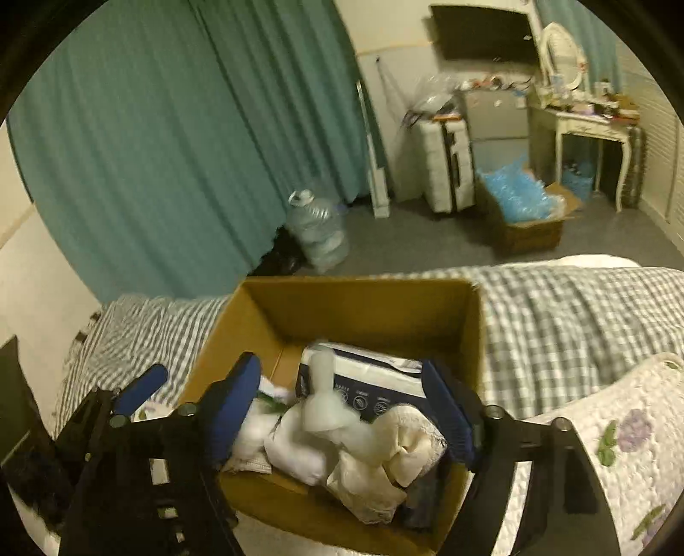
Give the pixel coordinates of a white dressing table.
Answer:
[586,115]

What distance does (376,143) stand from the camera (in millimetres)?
1629

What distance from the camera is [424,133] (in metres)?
1.156

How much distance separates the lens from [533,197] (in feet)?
3.047

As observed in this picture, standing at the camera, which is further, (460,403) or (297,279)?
(297,279)

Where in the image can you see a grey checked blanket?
[576,324]

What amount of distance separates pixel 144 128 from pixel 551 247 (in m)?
2.100

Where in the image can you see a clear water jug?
(318, 231)

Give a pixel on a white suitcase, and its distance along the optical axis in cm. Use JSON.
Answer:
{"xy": [444, 162], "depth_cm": 125.8}

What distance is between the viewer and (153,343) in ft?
1.373

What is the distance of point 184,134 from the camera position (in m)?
1.053

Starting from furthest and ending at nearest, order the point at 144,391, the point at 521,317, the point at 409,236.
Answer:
the point at 409,236 → the point at 521,317 → the point at 144,391

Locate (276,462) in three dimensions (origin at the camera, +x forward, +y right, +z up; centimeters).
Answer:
(18.2, -5.5, -14.8)

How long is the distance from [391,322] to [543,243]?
130.1cm

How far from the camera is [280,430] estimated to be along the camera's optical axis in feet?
0.613

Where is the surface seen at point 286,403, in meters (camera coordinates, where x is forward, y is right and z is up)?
(0.232, -0.052, -0.111)

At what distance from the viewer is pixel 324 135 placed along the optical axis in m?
1.639

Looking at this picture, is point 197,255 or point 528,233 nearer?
point 528,233

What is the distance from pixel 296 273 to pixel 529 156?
5.346ft

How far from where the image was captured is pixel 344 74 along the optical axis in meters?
1.344

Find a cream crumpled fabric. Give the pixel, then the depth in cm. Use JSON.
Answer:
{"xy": [397, 445], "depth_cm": 13.1}

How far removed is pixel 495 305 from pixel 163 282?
1198mm
